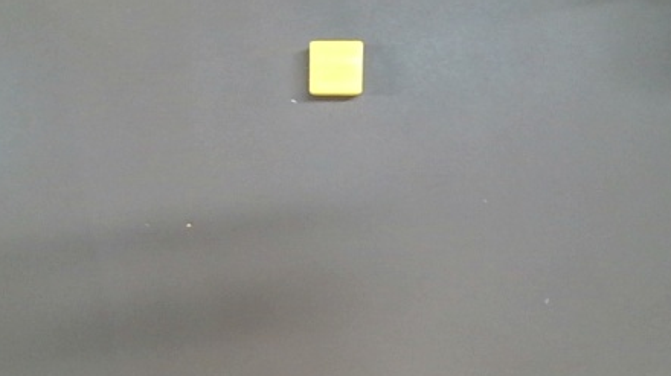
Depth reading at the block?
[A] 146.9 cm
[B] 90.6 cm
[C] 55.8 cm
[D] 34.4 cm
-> [C] 55.8 cm
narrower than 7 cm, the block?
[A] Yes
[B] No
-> [A] Yes
